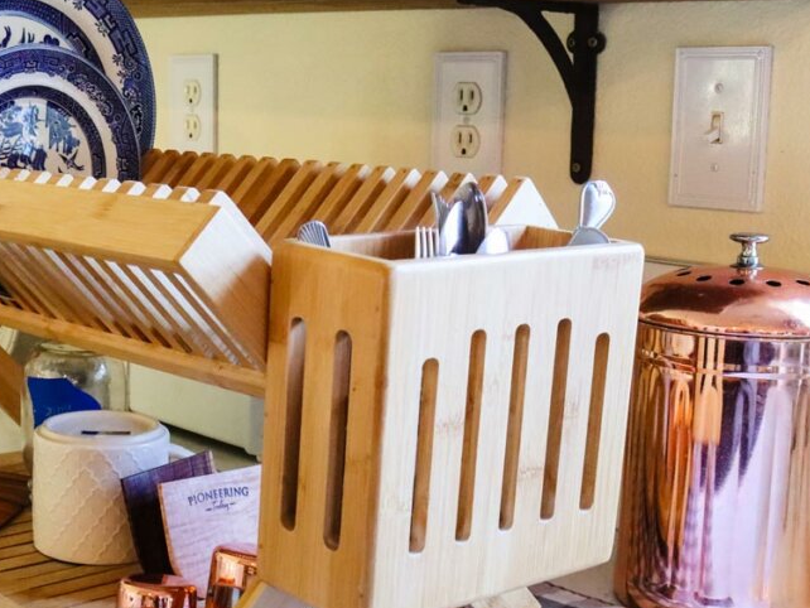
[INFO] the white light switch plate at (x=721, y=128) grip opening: 7 centimeters
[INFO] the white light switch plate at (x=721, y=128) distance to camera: 160 centimeters
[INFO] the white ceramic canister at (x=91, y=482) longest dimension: 12 centimeters
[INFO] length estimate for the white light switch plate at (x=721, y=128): 12 centimeters
